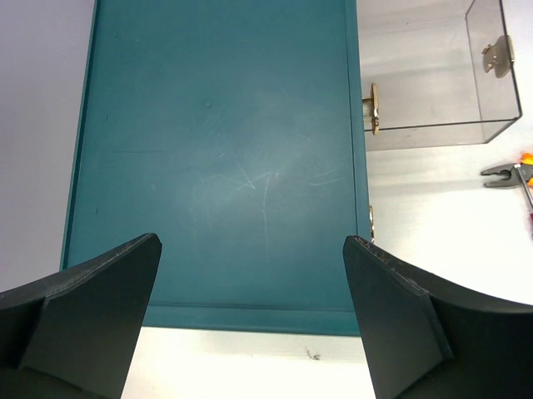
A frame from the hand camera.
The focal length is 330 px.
How wide do my fingers need to spread to hold the brass knob?
1) 21 mm
2) 34 mm

2)

Roughly how far is the brass knob near (498, 56) from the pulled-out drawer near (434, 75) in the actual scene?
1) 283 mm
2) 595 mm
3) 134 mm

3)

Does the pulled-out drawer or the brass knob sit farther from the camera?
1) the brass knob
2) the pulled-out drawer

2)

